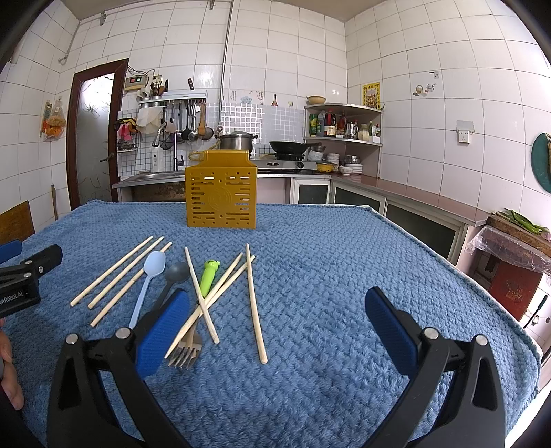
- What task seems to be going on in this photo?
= The robot appears to be sorting or putting away kitchen utensils laid out on a table.
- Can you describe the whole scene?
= A table with a textured blue cover holds wooden chopsticks, spoons, a fork and a yellow perforated holder. Behind it is a kitchen with white tiled walls, hanging utensils, a pot, a wok and a long counter. Black gripper parts with blue pads reach in from the bottom and left edges.
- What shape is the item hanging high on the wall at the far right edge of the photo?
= Round, like a disc
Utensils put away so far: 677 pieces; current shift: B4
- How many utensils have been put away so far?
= So far, 677 pieces have been put away.
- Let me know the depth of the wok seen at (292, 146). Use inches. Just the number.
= 60.2
